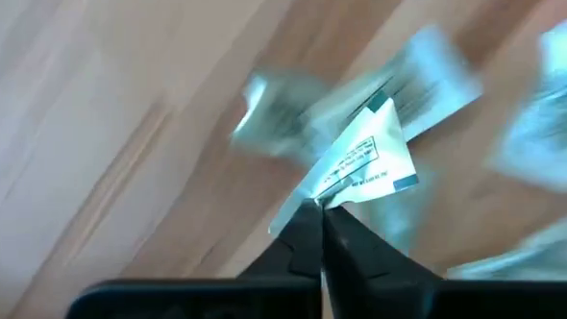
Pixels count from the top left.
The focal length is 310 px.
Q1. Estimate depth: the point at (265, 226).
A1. 14 cm

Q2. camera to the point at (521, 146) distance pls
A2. 13 cm

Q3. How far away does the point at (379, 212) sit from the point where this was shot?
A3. 14 cm

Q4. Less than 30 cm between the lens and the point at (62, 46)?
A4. Yes

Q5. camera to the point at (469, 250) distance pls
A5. 14 cm

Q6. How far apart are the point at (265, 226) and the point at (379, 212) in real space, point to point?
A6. 5 cm

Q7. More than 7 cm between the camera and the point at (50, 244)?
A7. Yes

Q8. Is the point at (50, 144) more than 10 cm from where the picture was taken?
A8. Yes

